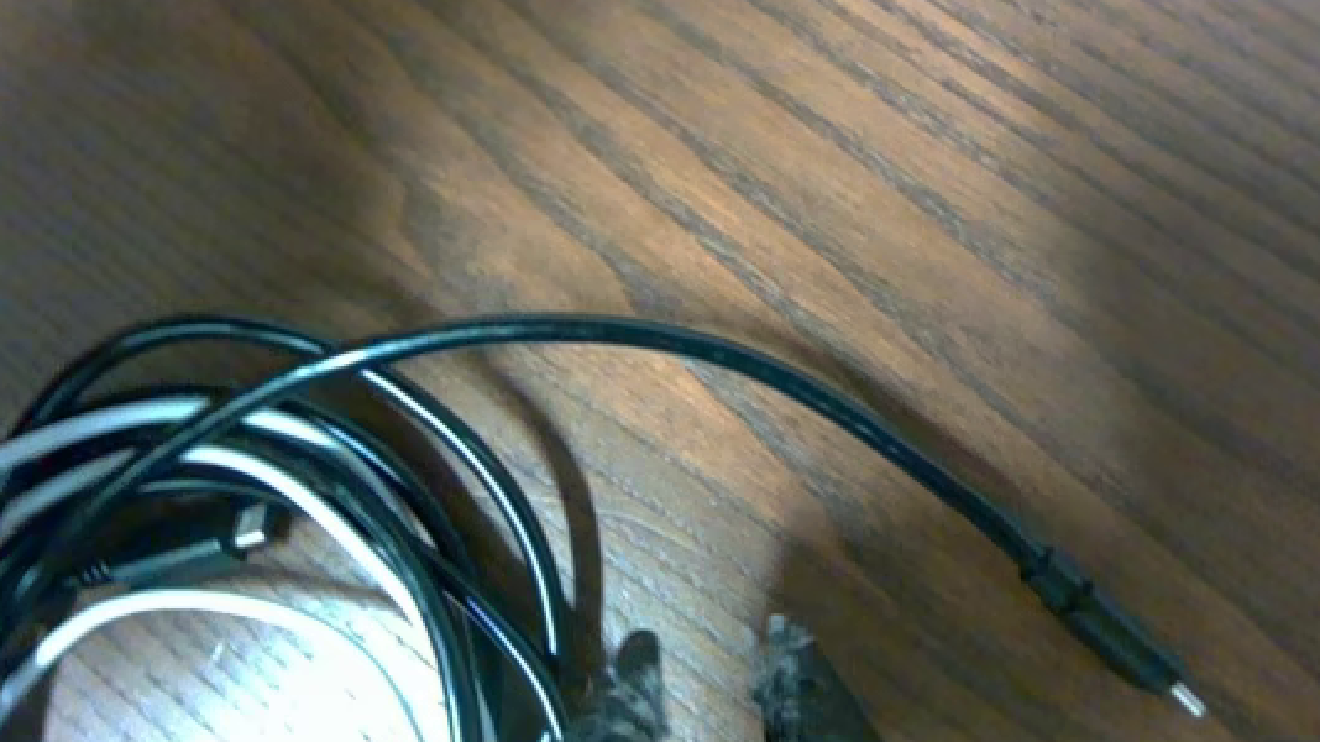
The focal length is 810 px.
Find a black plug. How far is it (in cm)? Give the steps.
Location: (1096, 622)
Edge pixels: (1036, 561), (1200, 716)
Span in pixels = sqrt((1200 - 1036)^2 + (716 - 561)^2) = 226 px
Actual span ≈ 3.4 cm
Depth = focal length * actual span / span in pixels = 810 * 3.4 / 226 = 12.2 cm
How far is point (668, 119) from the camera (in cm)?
14.3
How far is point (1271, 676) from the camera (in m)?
0.12
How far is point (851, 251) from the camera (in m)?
0.14
